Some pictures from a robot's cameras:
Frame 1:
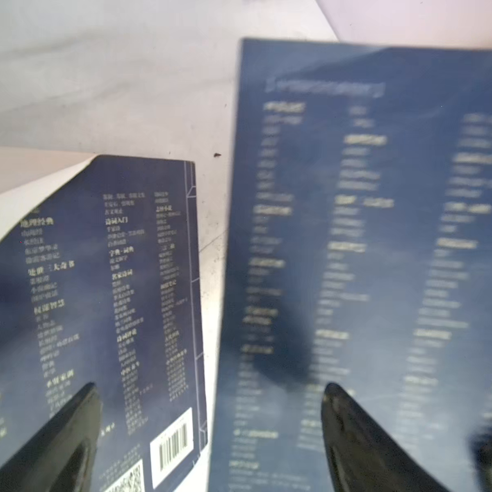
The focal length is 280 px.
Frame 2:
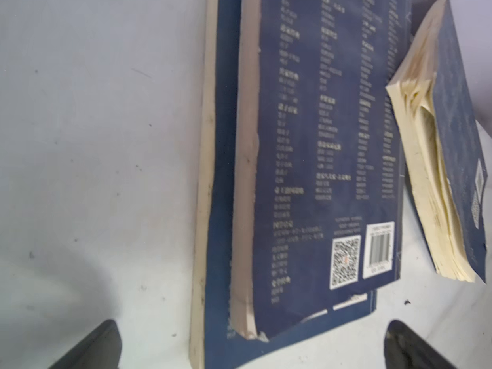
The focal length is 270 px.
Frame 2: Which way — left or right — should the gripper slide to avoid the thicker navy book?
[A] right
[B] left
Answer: [B]
